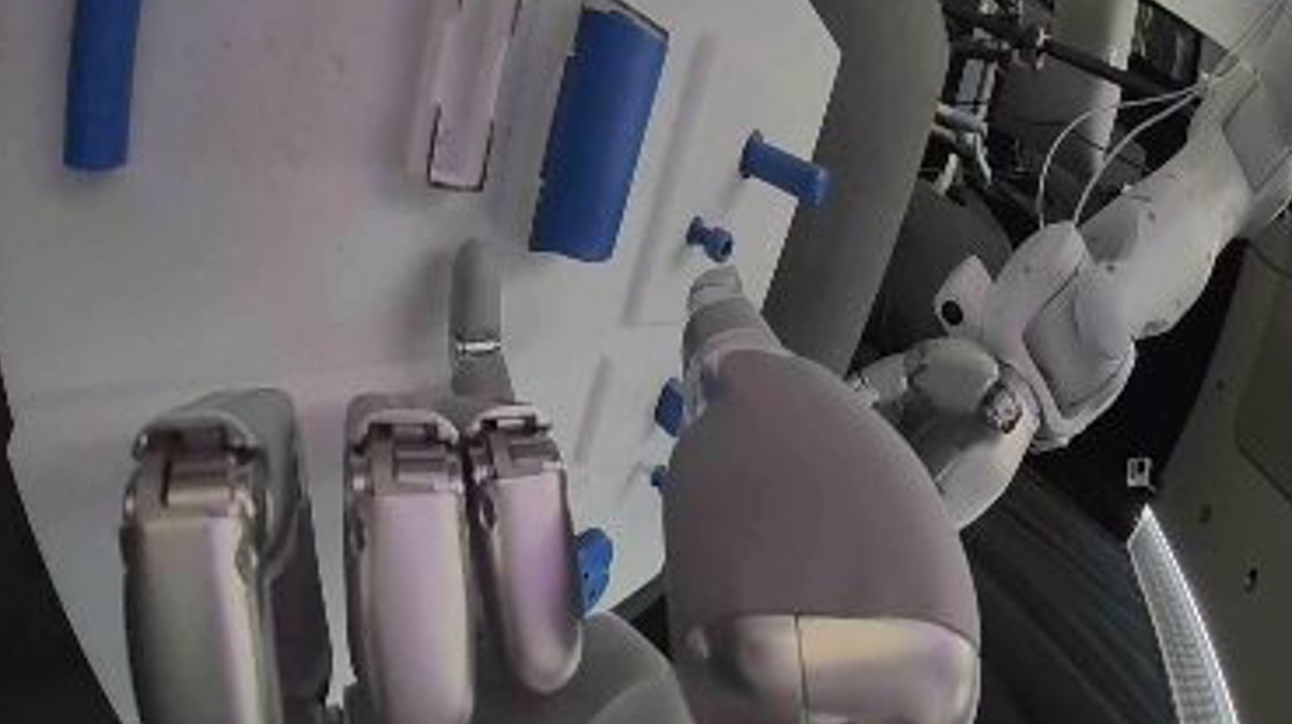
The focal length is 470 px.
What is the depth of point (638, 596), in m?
0.41
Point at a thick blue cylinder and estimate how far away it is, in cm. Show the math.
Pixel: (610, 85)
Edge pixels: (554, 125), (638, 147)
Span in pixels = sqrt((638 - 554)^2 + (147 - 125)^2) = 87 px
Real span: about 2.5 cm
Depth = focal length * real span / span in pixels = 470 * 2.5 / 87 = 13.5 cm
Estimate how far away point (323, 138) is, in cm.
10.5
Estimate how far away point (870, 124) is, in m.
0.37
